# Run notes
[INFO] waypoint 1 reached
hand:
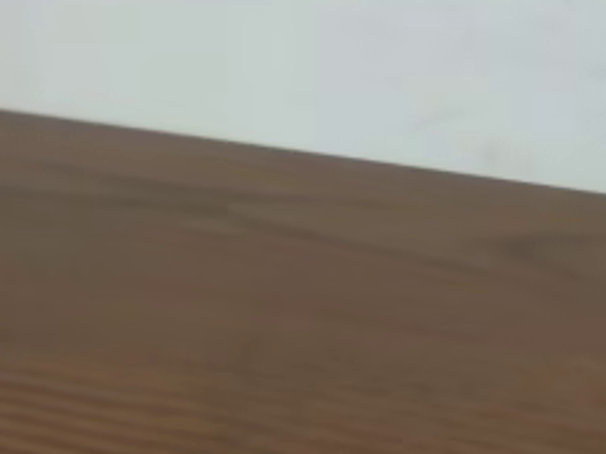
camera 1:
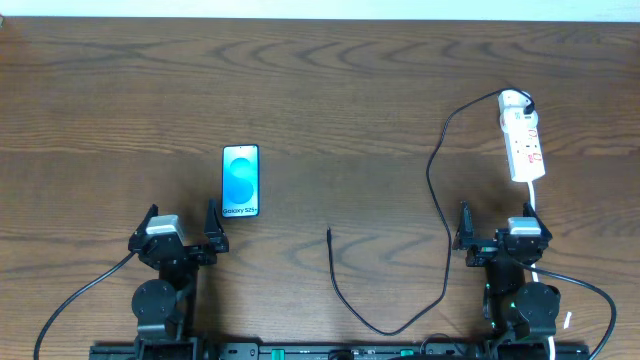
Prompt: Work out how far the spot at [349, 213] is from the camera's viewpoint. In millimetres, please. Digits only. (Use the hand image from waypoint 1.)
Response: 558

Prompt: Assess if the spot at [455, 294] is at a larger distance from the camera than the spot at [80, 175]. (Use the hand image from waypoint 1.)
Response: no

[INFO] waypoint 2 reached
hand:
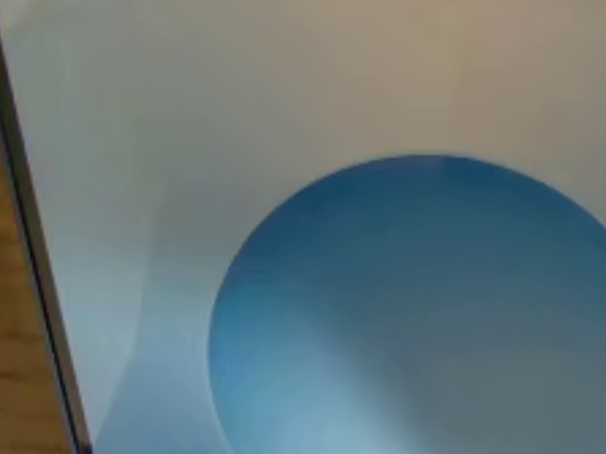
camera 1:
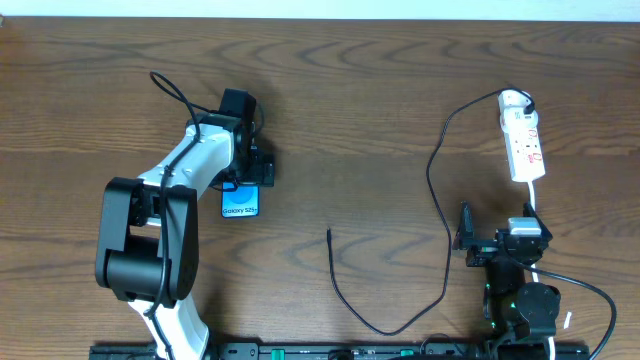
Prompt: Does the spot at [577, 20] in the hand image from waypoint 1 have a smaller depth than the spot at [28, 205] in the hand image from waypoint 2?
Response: no

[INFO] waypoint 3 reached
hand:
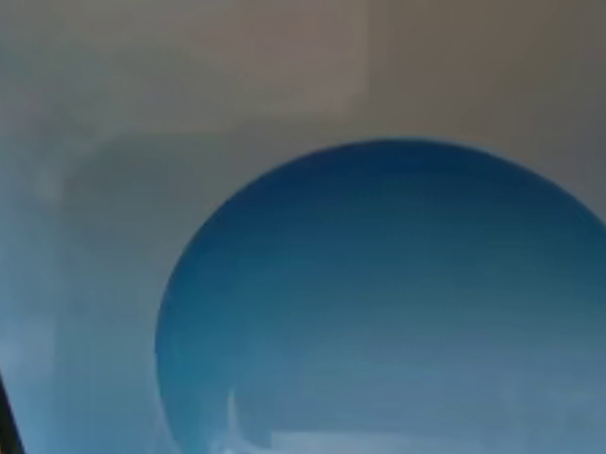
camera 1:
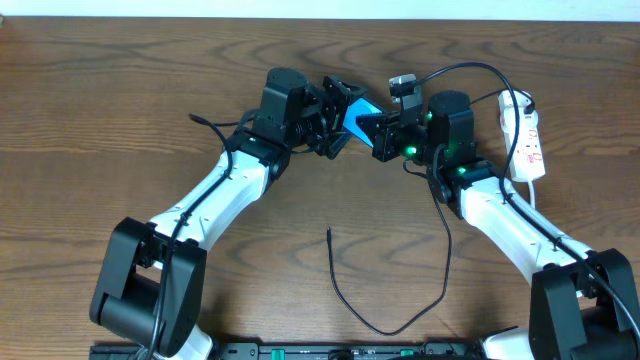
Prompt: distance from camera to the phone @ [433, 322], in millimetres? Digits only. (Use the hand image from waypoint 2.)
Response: 80

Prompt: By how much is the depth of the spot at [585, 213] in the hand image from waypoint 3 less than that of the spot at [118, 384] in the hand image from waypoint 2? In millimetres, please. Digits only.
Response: 23

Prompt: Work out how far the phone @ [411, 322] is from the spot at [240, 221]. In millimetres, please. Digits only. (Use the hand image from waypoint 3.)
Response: 16

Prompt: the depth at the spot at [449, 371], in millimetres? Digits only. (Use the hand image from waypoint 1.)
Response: 408

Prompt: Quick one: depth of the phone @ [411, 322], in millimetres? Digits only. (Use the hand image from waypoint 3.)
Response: 74

